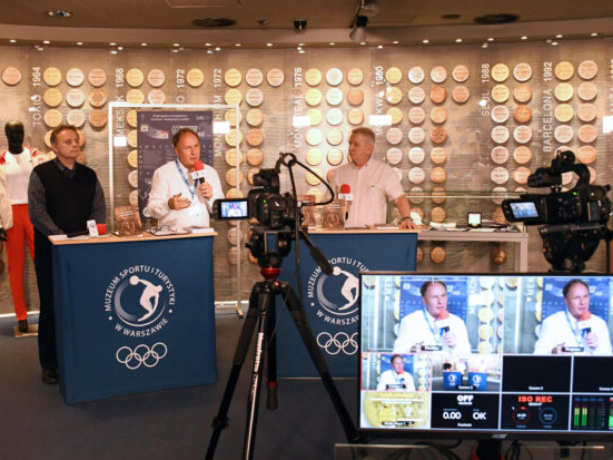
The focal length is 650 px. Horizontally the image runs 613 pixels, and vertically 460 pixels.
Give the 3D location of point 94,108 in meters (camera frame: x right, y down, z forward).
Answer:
(-2.08, -1.19, 6.45)

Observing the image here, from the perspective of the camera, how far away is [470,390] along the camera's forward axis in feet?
5.06

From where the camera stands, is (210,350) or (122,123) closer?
(210,350)

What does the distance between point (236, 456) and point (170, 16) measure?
4.21m

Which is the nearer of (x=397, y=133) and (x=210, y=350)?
(x=210, y=350)

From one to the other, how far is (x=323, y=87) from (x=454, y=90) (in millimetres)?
1341

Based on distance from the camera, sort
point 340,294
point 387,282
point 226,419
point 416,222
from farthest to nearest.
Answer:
1. point 416,222
2. point 340,294
3. point 226,419
4. point 387,282

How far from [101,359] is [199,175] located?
128cm

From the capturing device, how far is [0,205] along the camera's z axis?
18.2 feet

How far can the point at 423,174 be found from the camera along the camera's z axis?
673 cm

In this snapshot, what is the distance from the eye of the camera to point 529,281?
5.04 ft

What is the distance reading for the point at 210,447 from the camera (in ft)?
8.28

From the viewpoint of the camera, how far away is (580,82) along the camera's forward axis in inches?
253

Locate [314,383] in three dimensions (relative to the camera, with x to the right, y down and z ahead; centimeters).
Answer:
(5, 93, 397)

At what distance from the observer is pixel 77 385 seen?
3.68 meters

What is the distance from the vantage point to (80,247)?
361 centimetres

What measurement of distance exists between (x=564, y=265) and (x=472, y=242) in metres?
3.27

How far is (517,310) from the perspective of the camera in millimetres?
1532

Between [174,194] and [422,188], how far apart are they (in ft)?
9.66

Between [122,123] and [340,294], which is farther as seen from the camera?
[122,123]

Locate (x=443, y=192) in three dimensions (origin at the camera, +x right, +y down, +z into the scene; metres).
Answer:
(1.21, -0.33, 5.74)

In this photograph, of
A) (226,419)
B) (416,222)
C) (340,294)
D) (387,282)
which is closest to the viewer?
(387,282)

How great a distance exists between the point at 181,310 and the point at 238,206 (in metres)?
1.28
